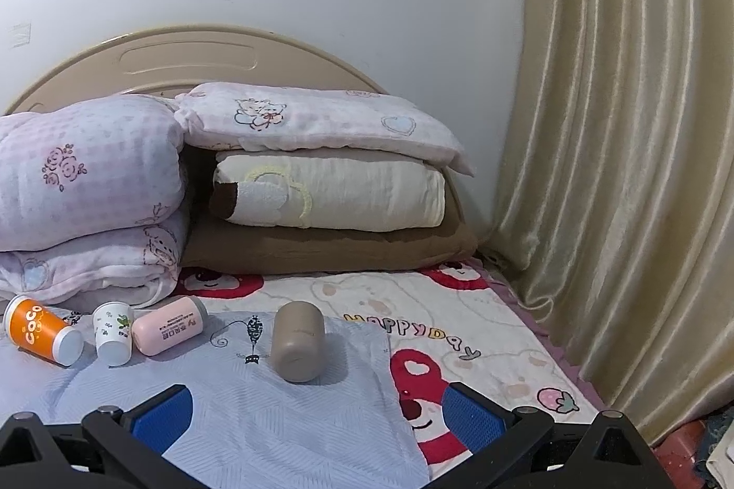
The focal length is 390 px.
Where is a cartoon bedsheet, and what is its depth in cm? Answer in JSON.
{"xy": [450, 324], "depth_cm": 72.6}
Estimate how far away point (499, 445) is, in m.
0.073
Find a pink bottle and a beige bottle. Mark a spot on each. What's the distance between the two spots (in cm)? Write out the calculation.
Pink bottle: pixel (171, 324), depth: about 54.4 cm
Beige bottle: pixel (299, 355), depth: about 50.7 cm
Gap in the image plane: about 19.4 cm
Depth gap = 54.4 - 50.7 = 3.7 cm
Total distance = sqrt(gap in the image plane^2 + depth gap^2) = sqrt(19.4^2 + 3.7^2) = 19.7 cm
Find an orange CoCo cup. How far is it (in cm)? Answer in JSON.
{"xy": [32, 327], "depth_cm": 47.3}
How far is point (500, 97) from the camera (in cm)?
115.9
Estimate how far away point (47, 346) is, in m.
0.472
